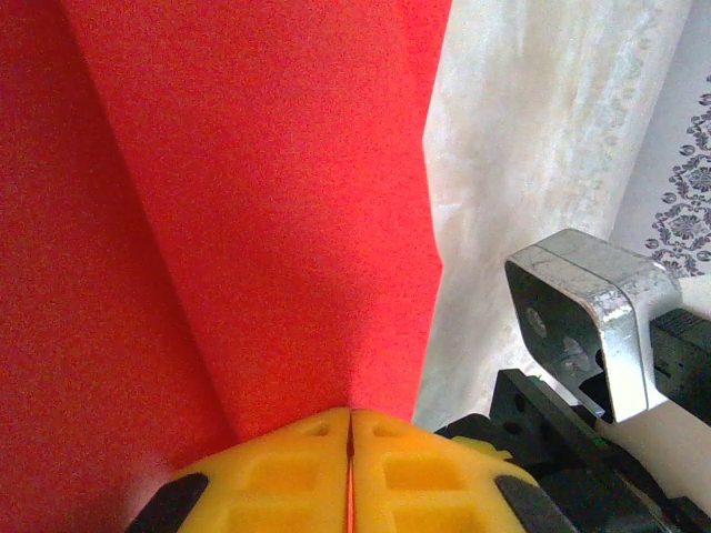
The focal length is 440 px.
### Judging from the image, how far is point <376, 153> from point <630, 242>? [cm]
60.9 cm

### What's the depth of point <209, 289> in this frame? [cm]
6.2 cm

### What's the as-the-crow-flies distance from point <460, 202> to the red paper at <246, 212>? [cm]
8.6 cm

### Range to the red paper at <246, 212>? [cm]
6.2 cm

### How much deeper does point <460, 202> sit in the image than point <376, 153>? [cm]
5.6 cm

